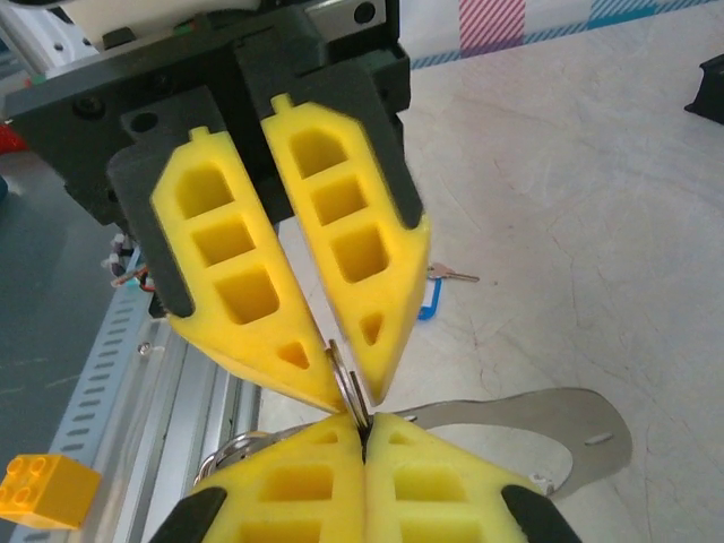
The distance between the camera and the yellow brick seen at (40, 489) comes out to 24.7 centimeters.
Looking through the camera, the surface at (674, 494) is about 21.9 centimeters away.
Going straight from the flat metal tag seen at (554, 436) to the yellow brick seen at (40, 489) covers 29.1 centimeters.
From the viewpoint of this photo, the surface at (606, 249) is 32.6 centimeters away.
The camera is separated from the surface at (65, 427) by 32.2 centimeters.
